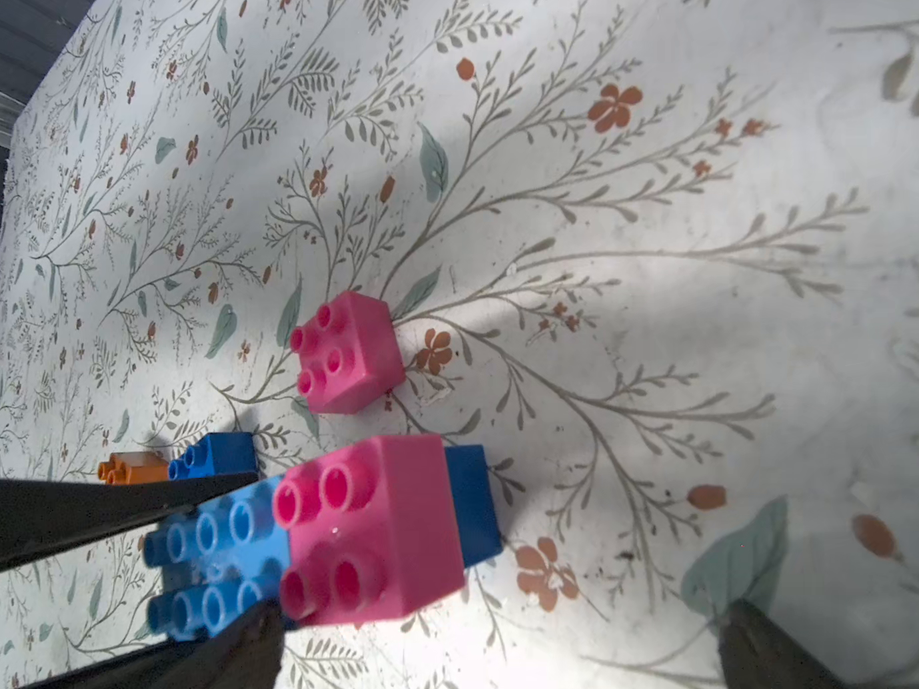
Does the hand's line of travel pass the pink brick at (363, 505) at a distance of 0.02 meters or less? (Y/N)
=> N.
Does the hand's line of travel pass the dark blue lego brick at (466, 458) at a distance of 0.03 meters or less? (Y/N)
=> Y.
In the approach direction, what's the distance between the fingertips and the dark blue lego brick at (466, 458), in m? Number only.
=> 0.044
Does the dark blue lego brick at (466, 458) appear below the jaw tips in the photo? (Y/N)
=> N.
